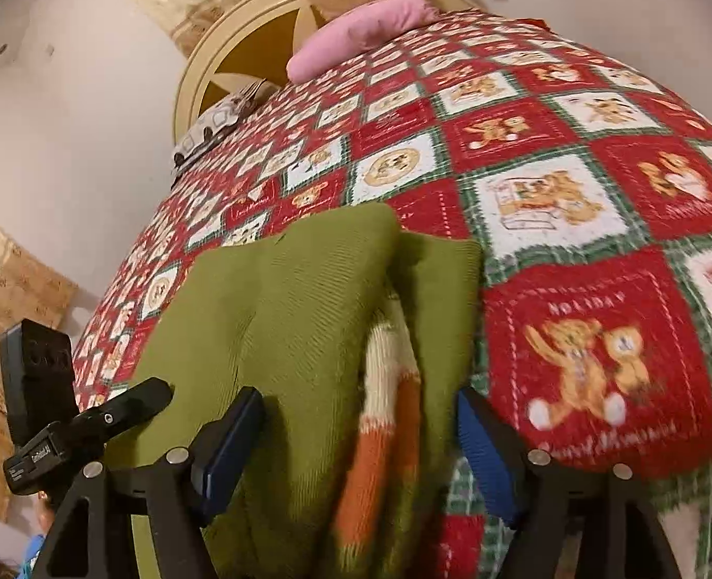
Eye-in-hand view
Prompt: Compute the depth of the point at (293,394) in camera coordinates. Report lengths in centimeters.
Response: 11 centimeters

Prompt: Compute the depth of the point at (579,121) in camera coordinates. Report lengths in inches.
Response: 6 inches

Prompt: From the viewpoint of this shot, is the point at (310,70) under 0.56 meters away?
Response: no

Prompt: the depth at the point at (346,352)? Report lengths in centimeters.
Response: 11 centimeters

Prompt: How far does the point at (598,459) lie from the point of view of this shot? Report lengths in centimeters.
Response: 7 centimeters

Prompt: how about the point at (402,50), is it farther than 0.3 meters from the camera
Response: yes

